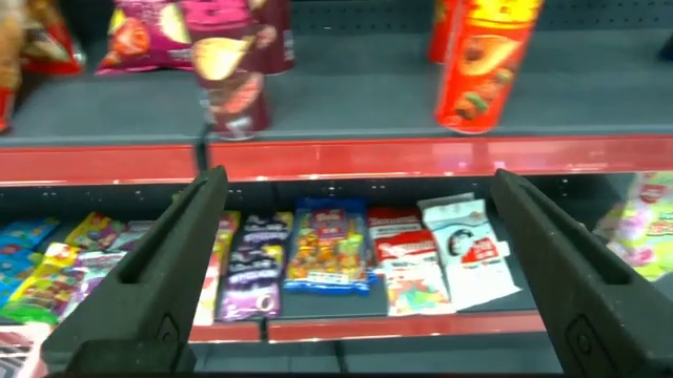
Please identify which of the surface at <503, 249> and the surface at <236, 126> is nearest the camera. the surface at <236, 126>
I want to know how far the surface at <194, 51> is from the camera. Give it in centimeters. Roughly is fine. About 30cm from the camera.
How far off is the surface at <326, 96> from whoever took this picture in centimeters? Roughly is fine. The camera is 41cm from the surface at <326, 96>.
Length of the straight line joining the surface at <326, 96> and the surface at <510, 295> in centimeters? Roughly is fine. They're about 53cm apart.
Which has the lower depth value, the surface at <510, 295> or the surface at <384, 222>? The surface at <510, 295> is in front.
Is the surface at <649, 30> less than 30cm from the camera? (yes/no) No.
